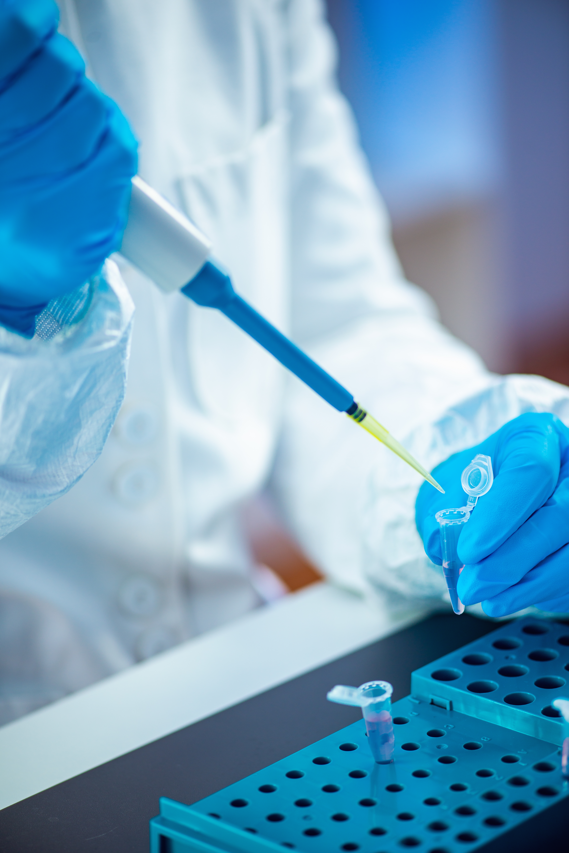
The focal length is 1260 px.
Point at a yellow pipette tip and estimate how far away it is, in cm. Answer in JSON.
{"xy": [391, 443], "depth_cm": 50.0}
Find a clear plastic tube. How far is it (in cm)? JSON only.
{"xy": [449, 550], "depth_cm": 46.9}
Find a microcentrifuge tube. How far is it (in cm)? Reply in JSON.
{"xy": [457, 521], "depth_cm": 46.2}
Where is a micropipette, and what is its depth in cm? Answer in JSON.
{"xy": [215, 288], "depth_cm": 45.4}
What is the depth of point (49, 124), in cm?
40.2
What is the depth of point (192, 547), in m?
0.610
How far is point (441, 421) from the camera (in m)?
0.542
